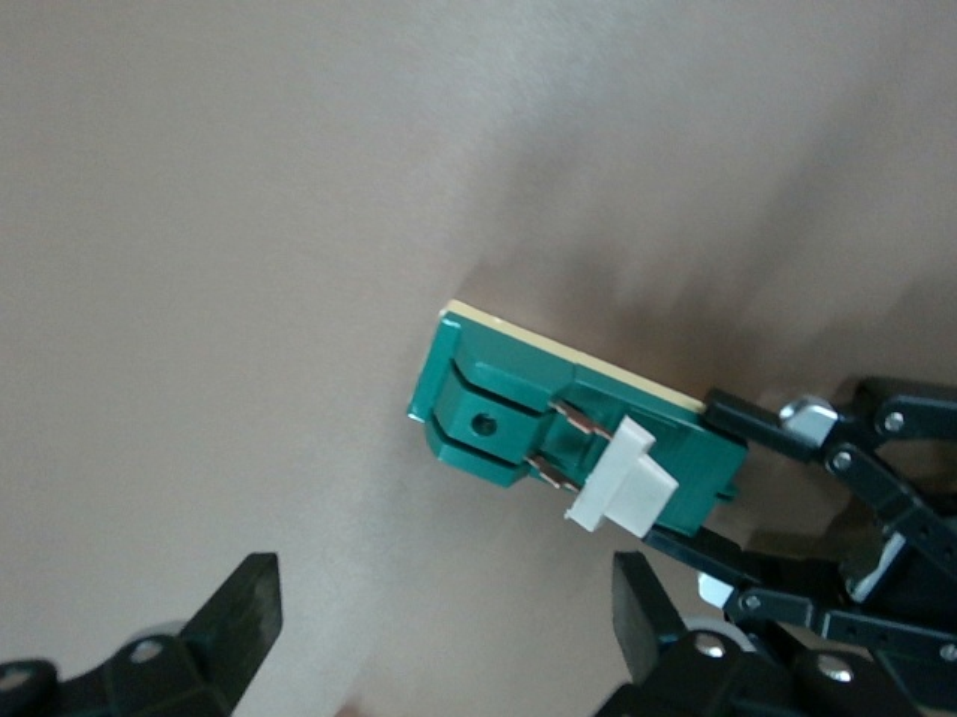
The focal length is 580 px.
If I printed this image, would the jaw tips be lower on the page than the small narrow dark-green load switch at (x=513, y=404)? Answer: Yes.
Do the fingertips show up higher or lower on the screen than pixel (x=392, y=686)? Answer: The fingertips are higher in the picture.
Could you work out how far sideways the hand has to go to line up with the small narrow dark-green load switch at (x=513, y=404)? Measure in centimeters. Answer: Probably 2.1cm right.
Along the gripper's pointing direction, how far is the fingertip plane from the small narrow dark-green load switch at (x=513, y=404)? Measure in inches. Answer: 1.2in in the pointing direction.
